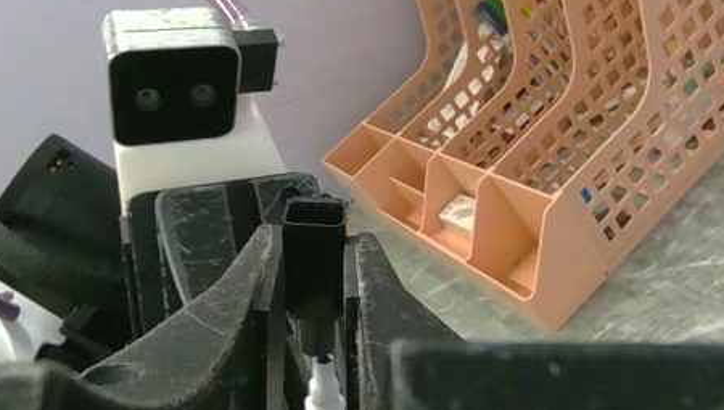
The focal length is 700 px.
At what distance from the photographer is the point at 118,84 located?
216 mm

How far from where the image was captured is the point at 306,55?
0.796 meters

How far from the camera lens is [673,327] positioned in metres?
0.477

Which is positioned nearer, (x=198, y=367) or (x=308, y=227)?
(x=198, y=367)

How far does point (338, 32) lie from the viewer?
0.802m

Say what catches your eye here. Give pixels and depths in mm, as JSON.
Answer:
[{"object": "short black plastic cap", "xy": [311, 235], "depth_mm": 139}]

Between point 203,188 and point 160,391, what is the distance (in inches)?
6.27

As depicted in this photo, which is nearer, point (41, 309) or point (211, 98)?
point (211, 98)

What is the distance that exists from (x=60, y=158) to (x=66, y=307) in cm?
6.5

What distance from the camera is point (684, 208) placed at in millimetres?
543

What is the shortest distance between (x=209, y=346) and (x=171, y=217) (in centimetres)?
13.5

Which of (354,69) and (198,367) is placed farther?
(354,69)

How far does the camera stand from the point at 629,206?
53.2 cm

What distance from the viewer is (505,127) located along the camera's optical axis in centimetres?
65.3

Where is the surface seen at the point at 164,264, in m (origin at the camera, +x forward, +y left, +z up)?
(0.219, 0.062, -0.018)

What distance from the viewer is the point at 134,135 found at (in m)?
0.227

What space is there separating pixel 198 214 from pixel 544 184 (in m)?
0.445

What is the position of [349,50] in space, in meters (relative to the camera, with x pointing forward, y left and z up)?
(0.814, 0.015, 0.182)
